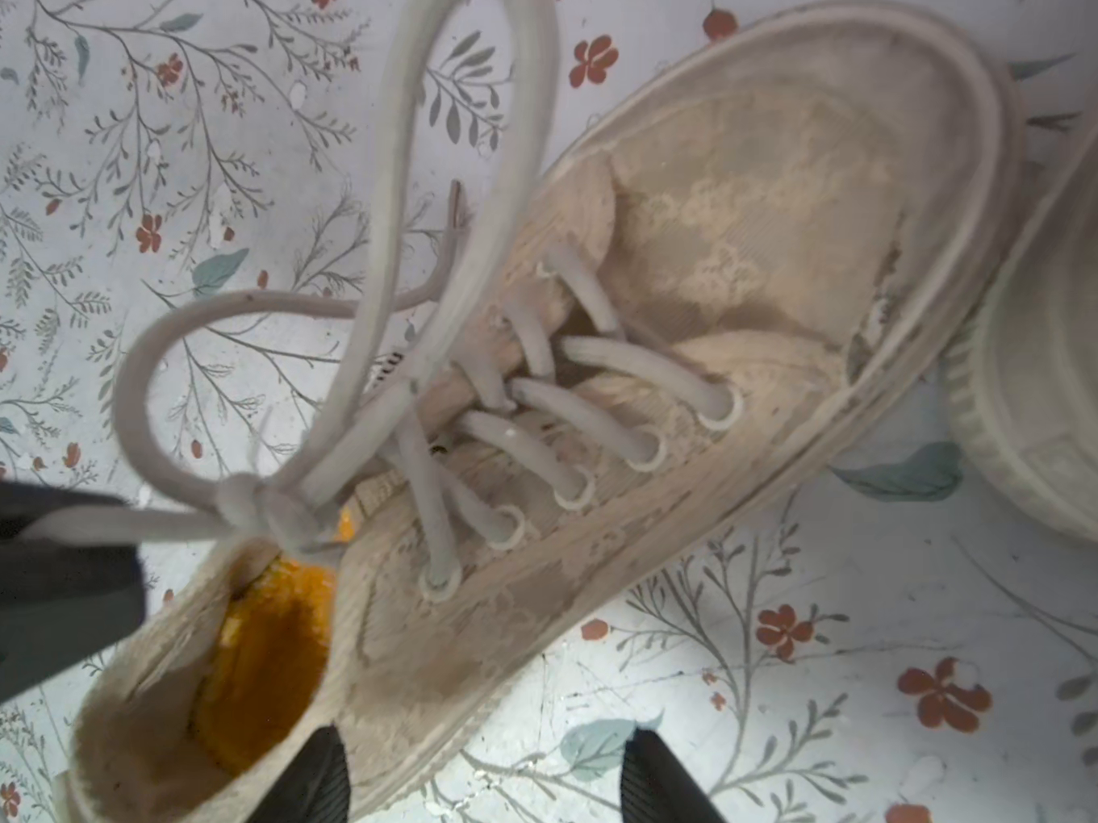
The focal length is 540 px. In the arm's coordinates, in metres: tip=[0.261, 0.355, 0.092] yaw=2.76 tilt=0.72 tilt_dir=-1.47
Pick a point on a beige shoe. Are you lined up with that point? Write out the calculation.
Beige shoe: pixel (680, 357)
Going straight down, the gripper lands at: (580, 676)
Offset right in the image ~ 0.034 m
Offset up in the image ~ 0.073 m
Image right, in the arm's axes = (cos(yaw), sin(yaw)) = (cos(2.76), sin(2.76)) = (-0.928, 0.372)
Image up, in the arm's axes = (-sin(yaw), cos(yaw)) = (-0.372, -0.928)
Move = offset right * image right + offset up * image up = 0.034 * (-0.928, 0.372) + 0.073 * (-0.372, -0.928) = (-0.059, -0.055) m
Goal = tip + move = (0.261, 0.355) + (-0.059, -0.055) = (0.202, 0.300) m
Distance to move = sqrt((-0.059)**2 + (-0.055)**2) = 0.081 m
Lined up (within 0.02 m)? 0.081 >= 0.02, so no
